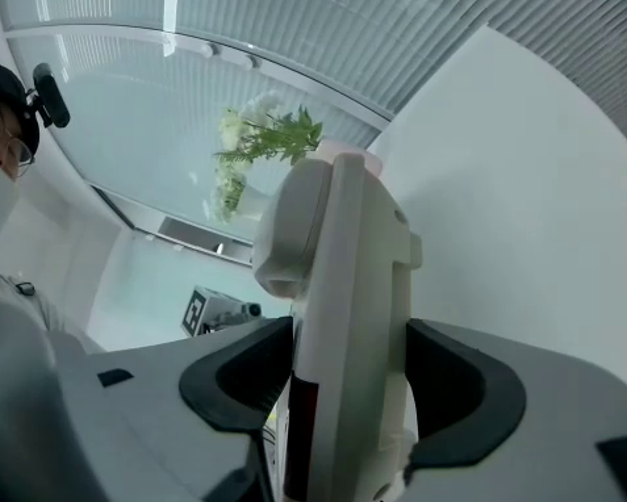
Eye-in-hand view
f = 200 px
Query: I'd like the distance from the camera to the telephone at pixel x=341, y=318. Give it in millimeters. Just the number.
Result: 74
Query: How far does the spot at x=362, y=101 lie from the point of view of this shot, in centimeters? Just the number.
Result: 33.3
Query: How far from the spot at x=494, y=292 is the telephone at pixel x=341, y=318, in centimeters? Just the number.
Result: 12.3
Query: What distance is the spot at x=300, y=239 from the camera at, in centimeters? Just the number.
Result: 8.5
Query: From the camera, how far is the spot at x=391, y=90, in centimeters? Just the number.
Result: 29.6
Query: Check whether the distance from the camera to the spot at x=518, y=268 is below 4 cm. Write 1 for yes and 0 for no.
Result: 0
